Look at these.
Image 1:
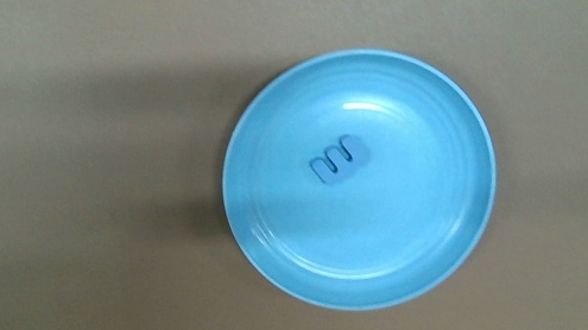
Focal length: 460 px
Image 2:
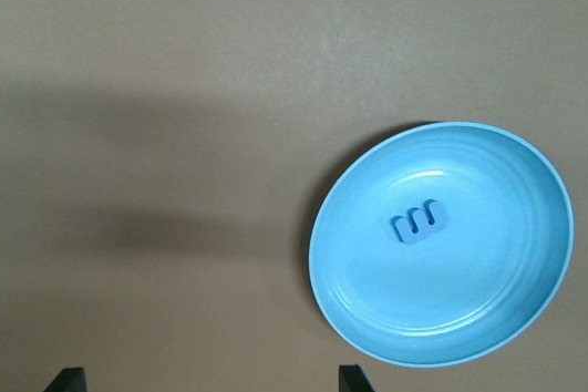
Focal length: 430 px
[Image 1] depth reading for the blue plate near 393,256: 36.4 cm
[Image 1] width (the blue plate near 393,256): 19.5 cm
